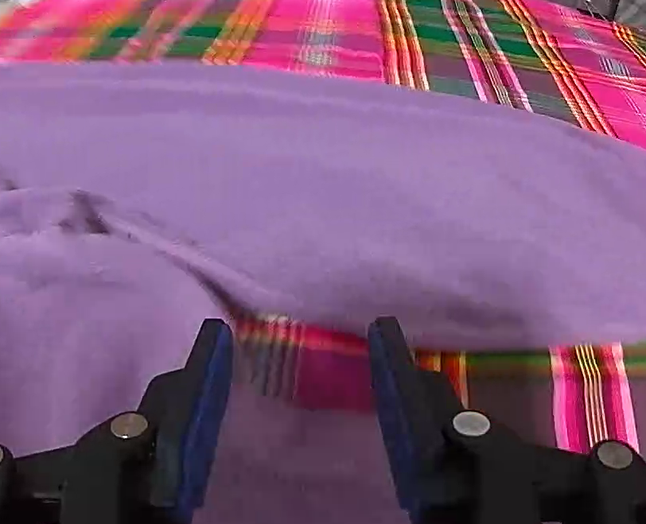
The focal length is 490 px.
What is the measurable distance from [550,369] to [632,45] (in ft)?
1.485

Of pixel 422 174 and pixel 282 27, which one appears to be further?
pixel 282 27

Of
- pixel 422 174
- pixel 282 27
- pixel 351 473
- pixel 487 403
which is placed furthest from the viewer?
pixel 282 27

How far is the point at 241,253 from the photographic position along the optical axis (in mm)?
201

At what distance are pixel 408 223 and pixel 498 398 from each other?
8.8 cm

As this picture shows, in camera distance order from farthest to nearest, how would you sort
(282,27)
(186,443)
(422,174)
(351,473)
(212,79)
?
(282,27)
(212,79)
(422,174)
(351,473)
(186,443)

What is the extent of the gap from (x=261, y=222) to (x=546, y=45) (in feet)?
1.139

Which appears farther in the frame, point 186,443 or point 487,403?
point 487,403

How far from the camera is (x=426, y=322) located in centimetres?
18.8

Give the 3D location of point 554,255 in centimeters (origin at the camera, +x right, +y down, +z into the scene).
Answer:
(10.9, -0.1, 21.3)

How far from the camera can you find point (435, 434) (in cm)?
8.0

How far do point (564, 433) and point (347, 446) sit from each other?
0.084m

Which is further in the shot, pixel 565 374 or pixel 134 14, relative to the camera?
pixel 134 14

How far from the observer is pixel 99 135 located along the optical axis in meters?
0.249

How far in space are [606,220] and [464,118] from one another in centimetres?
10.4

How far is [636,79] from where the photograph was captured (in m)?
0.369

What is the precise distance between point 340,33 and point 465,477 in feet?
1.204

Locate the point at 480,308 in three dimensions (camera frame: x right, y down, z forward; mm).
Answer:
(64, 20, 192)

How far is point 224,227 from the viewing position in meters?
0.212

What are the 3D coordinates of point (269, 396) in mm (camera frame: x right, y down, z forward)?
(-19, 49, 172)

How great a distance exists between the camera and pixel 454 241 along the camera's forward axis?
21.4 cm

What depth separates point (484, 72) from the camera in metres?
0.341

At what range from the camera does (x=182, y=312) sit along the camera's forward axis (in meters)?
0.168
